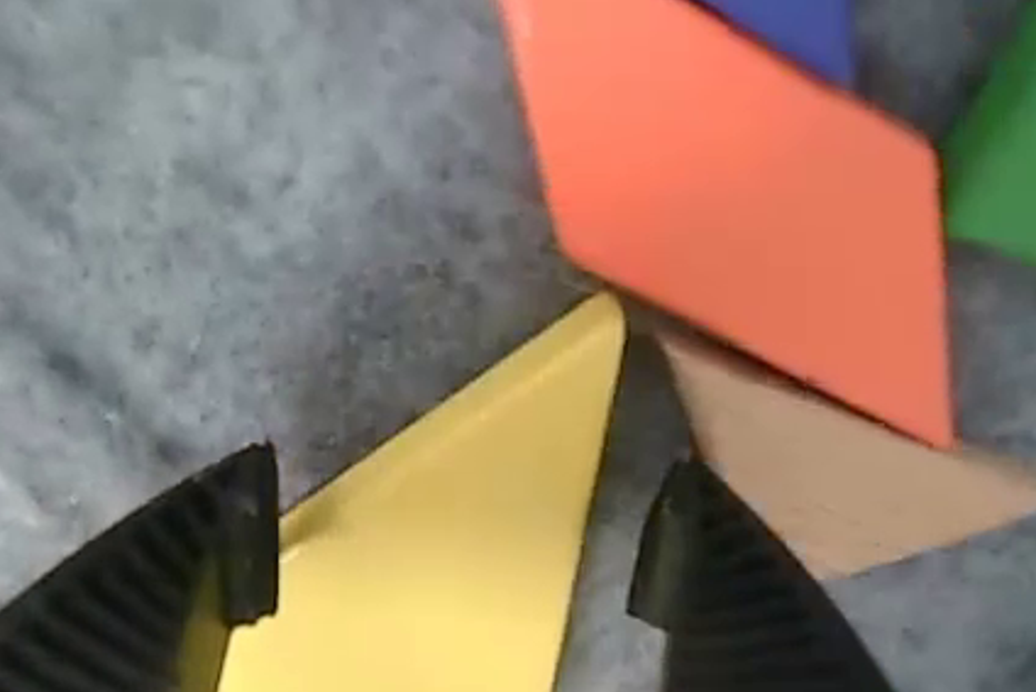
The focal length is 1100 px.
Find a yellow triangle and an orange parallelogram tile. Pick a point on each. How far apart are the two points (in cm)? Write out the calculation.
Yellow triangle: at (394, 685), depth ≈ 12.8 cm
Orange parallelogram tile: at (719, 184), depth ≈ 10.2 cm
Gap across the image ≈ 6.3 cm
Depth gap = 12.8 − 10.2 = 2.6 cm
Total distance = √(gap across the image² + depth gap²) = √(6.3² + 2.6²) = 6.8 cm
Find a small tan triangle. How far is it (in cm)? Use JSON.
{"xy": [856, 495], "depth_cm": 11.6}
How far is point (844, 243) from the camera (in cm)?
10.4
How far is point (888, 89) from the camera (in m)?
0.106
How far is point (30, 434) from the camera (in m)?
0.123
